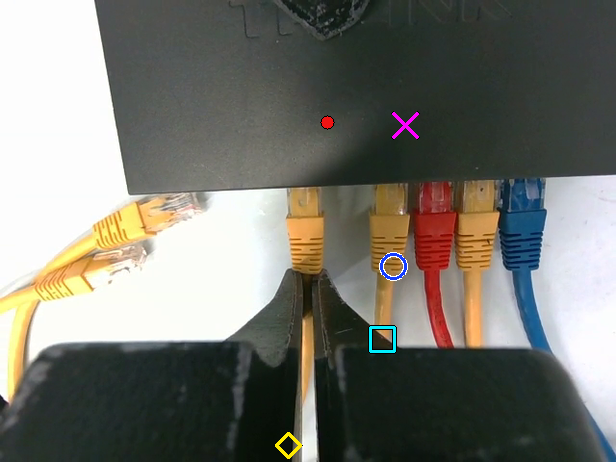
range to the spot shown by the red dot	4.3 inches
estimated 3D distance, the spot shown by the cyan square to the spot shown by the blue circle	2.2 inches
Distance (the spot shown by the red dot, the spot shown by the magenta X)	0.9 inches
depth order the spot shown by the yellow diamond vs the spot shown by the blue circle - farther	The spot shown by the blue circle
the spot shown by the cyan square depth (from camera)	3.1 inches
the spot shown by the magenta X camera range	4.3 inches
